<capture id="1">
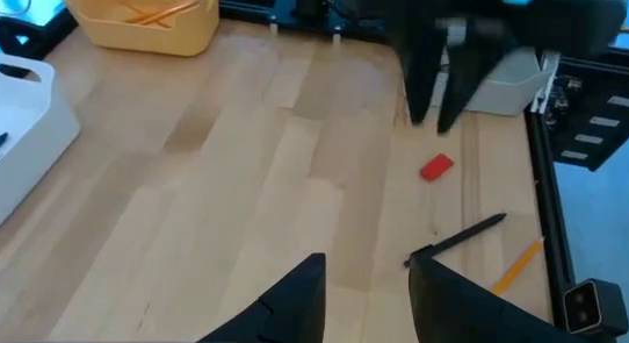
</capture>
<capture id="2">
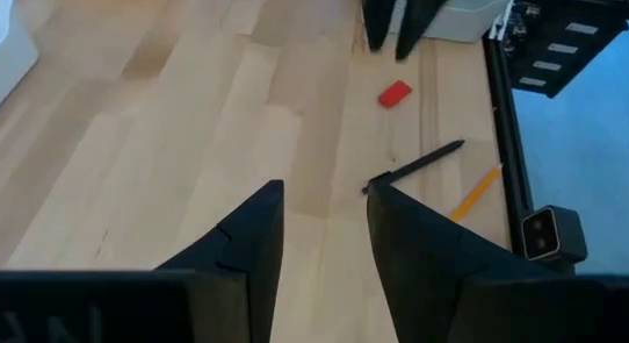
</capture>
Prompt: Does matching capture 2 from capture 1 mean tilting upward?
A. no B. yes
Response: A. no

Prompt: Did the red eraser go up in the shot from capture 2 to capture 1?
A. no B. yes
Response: A. no

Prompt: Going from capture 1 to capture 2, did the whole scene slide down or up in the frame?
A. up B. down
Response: A. up

